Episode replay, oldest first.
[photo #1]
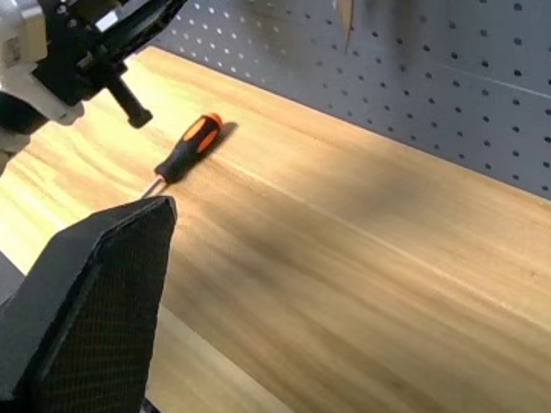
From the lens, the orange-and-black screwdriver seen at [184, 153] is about 595 mm away.
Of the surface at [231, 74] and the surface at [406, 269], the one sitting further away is the surface at [231, 74].
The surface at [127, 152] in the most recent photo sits 650 mm from the camera.
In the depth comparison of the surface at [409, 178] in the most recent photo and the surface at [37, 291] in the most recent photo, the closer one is the surface at [37, 291] in the most recent photo.
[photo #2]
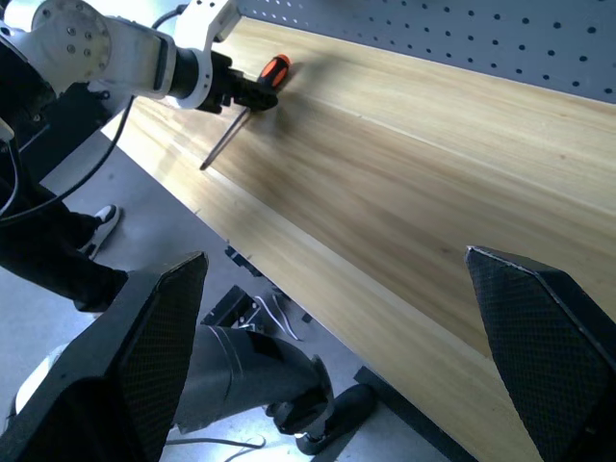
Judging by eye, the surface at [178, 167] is 495 mm from the camera.
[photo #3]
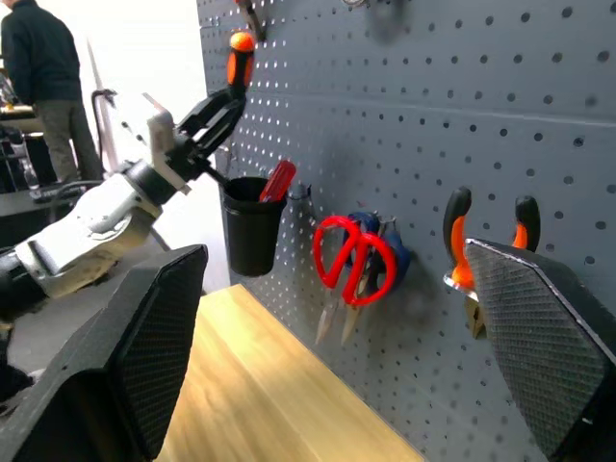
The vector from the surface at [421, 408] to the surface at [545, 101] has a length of 359 mm.
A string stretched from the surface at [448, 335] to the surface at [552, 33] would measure 269 mm.
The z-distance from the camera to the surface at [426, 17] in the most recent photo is 304 mm.
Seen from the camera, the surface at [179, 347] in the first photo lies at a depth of 463 mm.
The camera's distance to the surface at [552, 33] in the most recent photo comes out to 239 mm.
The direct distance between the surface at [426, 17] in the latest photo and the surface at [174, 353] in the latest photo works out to 327 mm.
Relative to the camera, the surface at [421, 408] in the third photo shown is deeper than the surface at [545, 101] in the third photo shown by 197 mm.
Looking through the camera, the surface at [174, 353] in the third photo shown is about 78 mm away.
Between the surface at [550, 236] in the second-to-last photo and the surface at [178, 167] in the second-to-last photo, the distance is 420 mm.
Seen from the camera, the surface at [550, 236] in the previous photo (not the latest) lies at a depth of 283 mm.
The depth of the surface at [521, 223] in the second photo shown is 297 mm.
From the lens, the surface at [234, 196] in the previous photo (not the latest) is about 430 mm away.
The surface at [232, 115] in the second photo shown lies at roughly 510 mm from the camera.
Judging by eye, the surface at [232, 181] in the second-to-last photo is 444 mm from the camera.
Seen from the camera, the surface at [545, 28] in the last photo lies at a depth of 241 mm.
